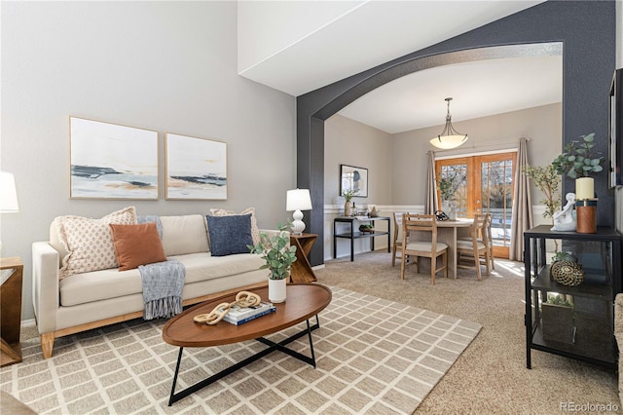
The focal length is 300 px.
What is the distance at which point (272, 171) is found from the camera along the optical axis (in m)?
4.25

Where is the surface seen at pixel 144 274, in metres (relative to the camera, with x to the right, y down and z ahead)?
(-1.30, 0.52, 2.30)

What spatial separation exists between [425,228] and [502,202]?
2668 millimetres

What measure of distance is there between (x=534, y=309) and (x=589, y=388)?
0.52 m

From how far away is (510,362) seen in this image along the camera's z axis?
1.81m

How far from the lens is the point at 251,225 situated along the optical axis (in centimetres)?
340

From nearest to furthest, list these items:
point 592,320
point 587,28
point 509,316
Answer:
point 592,320 → point 587,28 → point 509,316

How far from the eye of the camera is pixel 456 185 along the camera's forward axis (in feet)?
19.8

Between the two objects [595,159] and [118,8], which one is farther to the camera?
[118,8]

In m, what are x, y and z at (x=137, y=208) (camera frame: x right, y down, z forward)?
(-1.80, 0.02, 3.07)

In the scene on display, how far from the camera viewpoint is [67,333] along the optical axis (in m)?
1.97

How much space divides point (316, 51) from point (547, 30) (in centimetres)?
203

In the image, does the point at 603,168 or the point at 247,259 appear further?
the point at 247,259

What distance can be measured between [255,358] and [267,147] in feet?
9.84

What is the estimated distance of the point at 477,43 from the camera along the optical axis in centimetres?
272

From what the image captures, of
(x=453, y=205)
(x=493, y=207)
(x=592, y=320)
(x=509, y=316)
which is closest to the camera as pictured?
(x=592, y=320)

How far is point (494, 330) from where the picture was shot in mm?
2287

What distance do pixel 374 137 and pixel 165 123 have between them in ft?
14.4

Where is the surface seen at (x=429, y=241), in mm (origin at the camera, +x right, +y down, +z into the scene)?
(1686, 479, 4207)

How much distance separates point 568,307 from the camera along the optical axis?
1845 mm

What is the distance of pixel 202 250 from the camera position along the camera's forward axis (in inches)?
127

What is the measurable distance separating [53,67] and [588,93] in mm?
4231

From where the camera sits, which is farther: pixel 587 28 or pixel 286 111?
pixel 286 111
